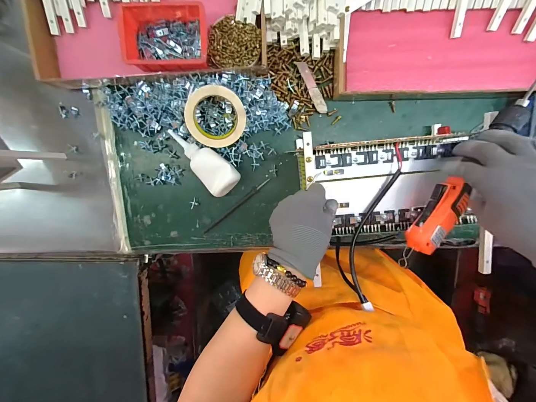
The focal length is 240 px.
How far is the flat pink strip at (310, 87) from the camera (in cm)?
47.2
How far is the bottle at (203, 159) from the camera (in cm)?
48.3
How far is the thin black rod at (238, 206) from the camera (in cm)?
52.2
